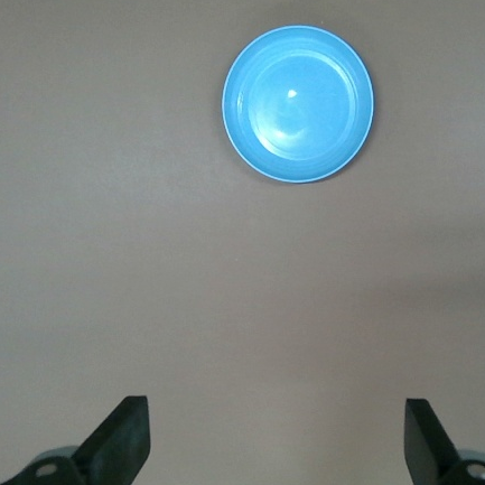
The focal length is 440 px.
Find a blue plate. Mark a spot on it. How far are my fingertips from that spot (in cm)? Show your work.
Where the fingertips would meet: pixel (276, 423), depth: about 16.4 cm
Blue plate: pixel (298, 102), depth: about 58.6 cm
Forward = object depth - fingertip depth = 58.6 - 16.4 = 42.2 cm
Right of the fingertips: about 0.3 cm
Down from the fingertips: about -27.4 cm
Distance = sqrt(forward^2 + right^2 + down^2) = sqrt(42.2^2 + 0.3^2 + (-27.4)^2) = 50.3 cm
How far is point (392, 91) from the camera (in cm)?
58.5
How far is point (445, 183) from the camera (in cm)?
60.2
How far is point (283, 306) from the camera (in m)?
0.639
